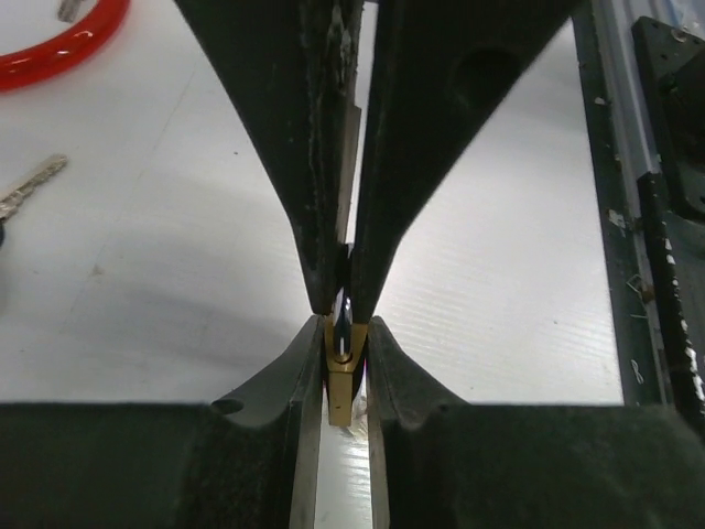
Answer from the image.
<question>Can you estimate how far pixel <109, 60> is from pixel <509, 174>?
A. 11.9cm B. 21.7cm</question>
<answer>B</answer>
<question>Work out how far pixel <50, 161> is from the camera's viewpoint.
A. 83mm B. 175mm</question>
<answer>B</answer>
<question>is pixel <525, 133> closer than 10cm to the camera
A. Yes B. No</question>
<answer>B</answer>
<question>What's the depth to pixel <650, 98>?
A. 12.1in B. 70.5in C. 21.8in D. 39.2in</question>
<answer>A</answer>
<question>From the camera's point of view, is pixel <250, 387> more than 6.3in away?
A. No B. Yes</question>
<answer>A</answer>
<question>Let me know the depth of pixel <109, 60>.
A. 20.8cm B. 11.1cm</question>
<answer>A</answer>
